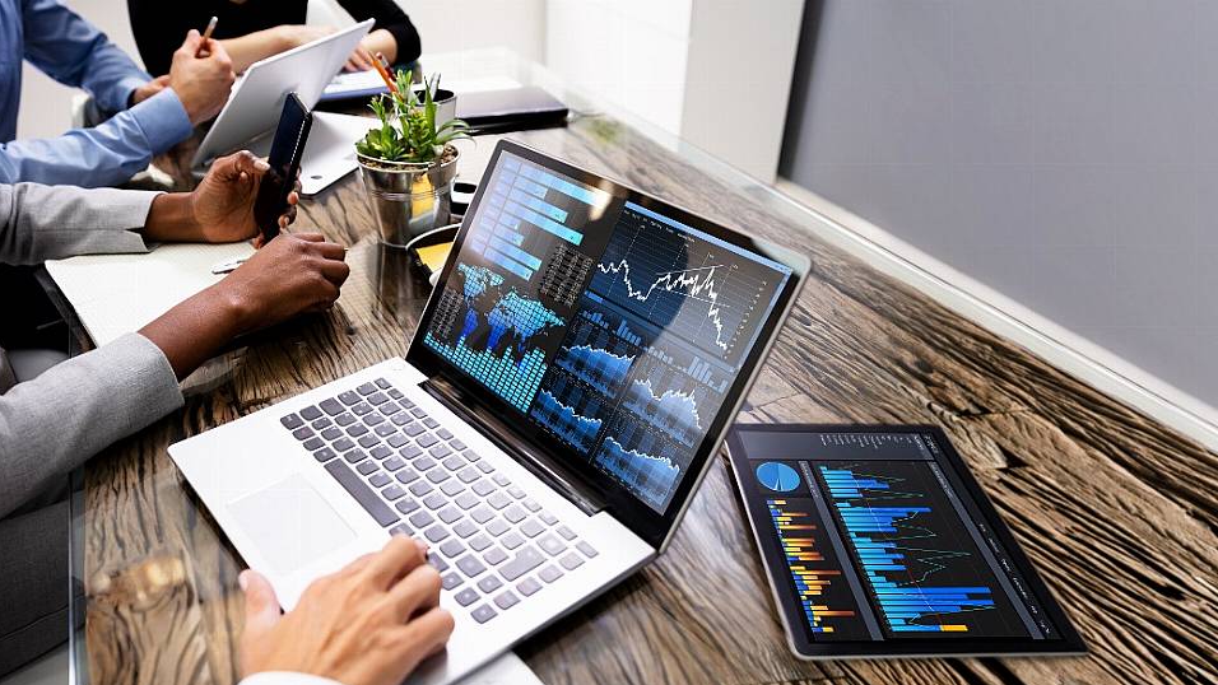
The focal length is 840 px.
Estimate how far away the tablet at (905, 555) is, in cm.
68.9
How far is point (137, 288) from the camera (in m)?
1.047
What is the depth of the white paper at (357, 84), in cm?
172.8
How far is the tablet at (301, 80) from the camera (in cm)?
141.2
